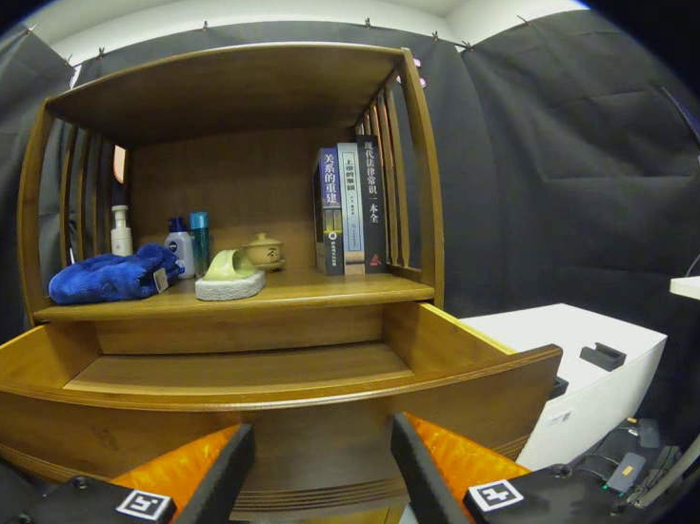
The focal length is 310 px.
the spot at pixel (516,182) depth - 118.8 cm
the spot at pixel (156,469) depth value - 7.0 cm
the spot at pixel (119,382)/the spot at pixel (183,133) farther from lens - the spot at pixel (183,133)
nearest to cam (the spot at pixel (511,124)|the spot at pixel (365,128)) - the spot at pixel (365,128)
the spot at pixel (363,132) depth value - 67.1 cm
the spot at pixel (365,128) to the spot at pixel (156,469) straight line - 69.4 cm
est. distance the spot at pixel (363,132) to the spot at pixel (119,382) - 73.2 cm
